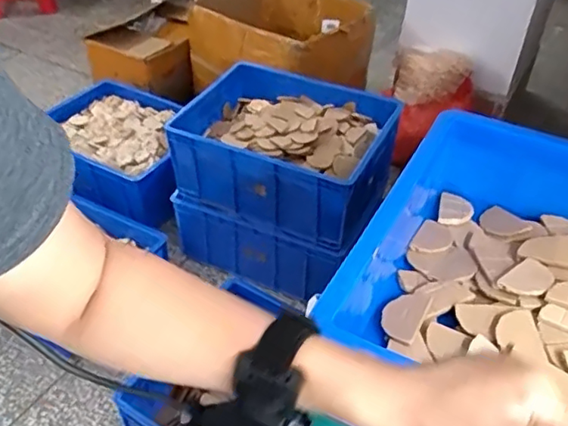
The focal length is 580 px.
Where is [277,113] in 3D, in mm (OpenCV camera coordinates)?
(-17, -282, 1642)

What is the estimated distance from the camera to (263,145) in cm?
153.4

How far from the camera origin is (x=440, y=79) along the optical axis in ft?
6.849

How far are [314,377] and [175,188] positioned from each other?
138.9cm

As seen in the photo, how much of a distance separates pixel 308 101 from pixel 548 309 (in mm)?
1182

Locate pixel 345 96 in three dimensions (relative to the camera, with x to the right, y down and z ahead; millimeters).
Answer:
(175, -332, 1653)

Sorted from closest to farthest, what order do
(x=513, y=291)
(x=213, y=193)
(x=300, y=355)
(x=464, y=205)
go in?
1. (x=300, y=355)
2. (x=513, y=291)
3. (x=464, y=205)
4. (x=213, y=193)

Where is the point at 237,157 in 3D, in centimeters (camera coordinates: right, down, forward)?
(-11.7, -14.0, 146.7)

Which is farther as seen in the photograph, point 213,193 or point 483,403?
point 213,193

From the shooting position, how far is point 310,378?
0.296 metres

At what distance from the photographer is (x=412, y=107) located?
206.8cm

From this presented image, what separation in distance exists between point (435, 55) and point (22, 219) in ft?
6.773

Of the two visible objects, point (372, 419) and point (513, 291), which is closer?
point (372, 419)

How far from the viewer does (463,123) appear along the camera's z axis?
0.740 meters

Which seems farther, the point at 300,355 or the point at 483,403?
the point at 300,355

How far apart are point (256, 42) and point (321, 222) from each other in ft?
2.587

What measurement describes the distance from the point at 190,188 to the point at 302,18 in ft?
3.404

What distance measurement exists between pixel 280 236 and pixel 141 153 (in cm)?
55.8

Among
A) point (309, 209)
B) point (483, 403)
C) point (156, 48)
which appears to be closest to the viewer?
point (483, 403)

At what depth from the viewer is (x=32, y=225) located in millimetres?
235

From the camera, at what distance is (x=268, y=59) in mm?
1976

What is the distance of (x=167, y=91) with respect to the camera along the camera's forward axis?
214.5 cm

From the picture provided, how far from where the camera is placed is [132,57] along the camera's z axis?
7.225 feet
